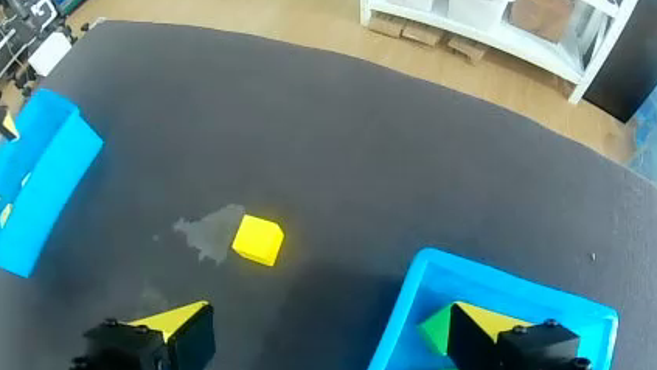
| range to the yellow cube at 258,241 | 9.9 inches |
| breadth of the yellow cube at 258,241 | 1.4 inches |
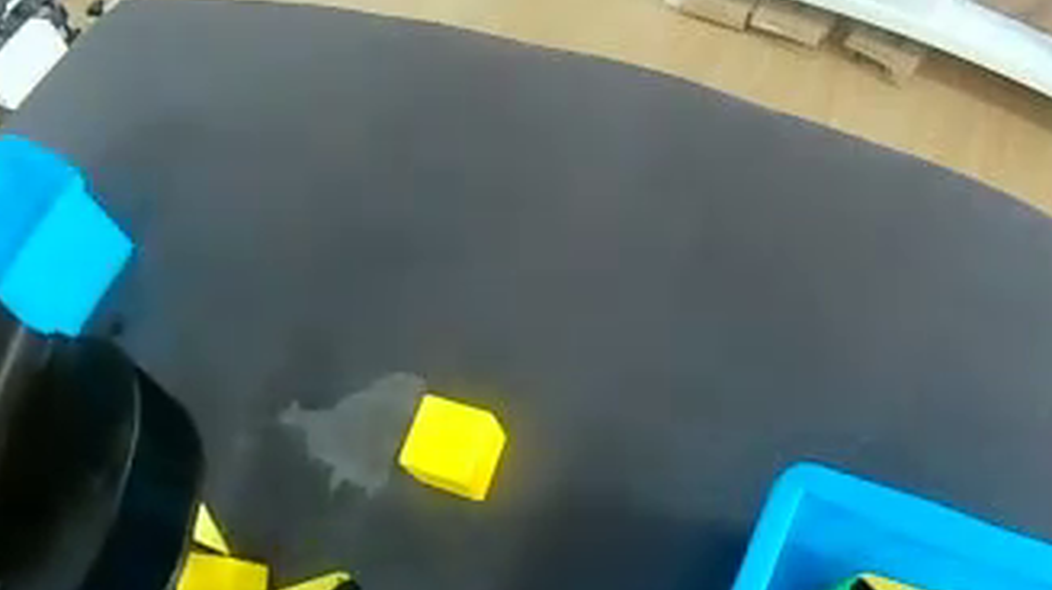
| range to the yellow cube at 453,450 | 9.9 inches |
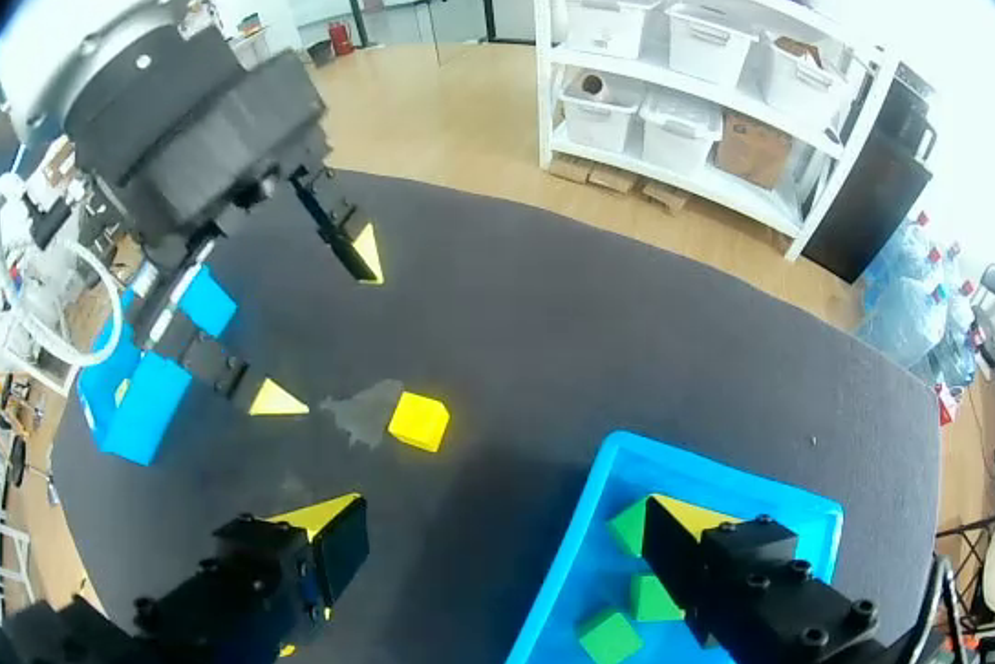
| range to the yellow cube at 419,419 | 9.9 inches |
